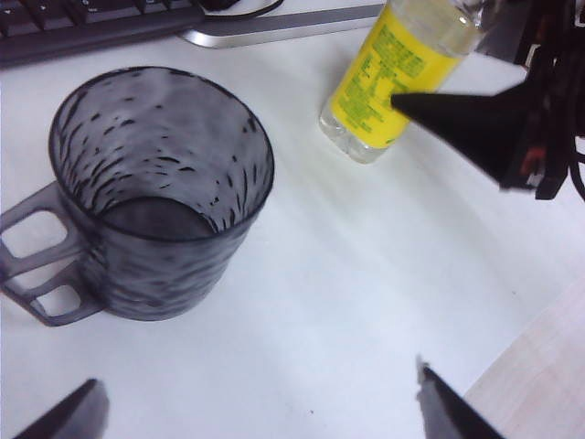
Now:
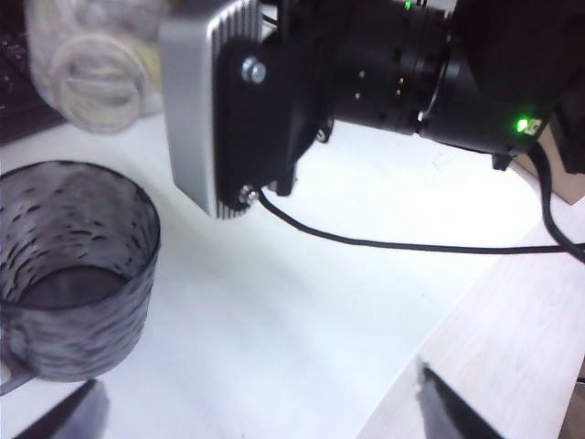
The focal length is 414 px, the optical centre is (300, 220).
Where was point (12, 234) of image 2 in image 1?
[101, 148]
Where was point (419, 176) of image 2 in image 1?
hidden
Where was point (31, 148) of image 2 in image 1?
[118, 61]
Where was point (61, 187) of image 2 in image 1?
[162, 102]
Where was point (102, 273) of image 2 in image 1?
[181, 209]
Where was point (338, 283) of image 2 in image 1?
[424, 265]
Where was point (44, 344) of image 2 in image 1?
[125, 275]
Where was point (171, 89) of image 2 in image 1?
out of view
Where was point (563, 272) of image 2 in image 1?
out of view
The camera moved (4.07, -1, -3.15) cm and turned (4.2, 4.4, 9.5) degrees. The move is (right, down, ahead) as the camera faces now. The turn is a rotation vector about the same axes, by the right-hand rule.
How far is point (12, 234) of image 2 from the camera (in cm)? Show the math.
Match in image 1: (101, 148)
Lens distortion: small
Corrected for the turn = (101, 148) rotated by (-4.2, -4.4, -9.5) degrees = (55, 214)
Parallax in x = 55 − 12 = 43 px
Pixels from centre = 55 − 300 = -245 px
Depth = (focal length × move right − pixels from centre × move ahead) ÷ parallax = (414 × 4.07 − (-245) × (-3.15)) ÷ 43 = (1684.98 − 771.75) ÷ 43 = 913.23 ÷ 43 = 21.2 cm
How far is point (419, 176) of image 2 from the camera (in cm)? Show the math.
Match in image 1: hidden, so can't triangulate
Estimated depth ≈ 44.3 cm
